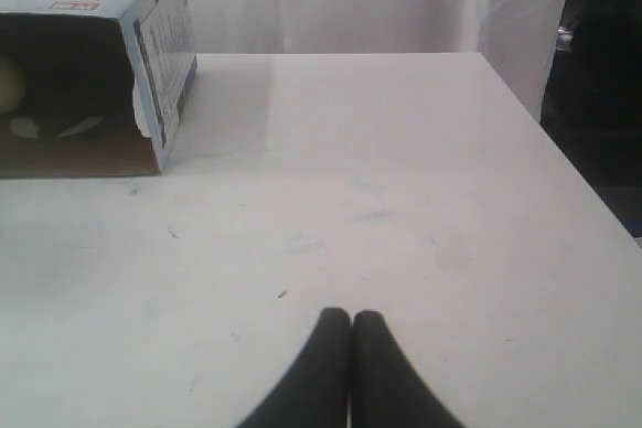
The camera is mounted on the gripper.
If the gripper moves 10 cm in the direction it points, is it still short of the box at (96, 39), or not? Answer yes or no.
yes

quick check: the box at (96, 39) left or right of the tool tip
left

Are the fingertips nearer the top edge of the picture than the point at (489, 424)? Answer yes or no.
yes

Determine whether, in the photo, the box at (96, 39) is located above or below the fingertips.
above

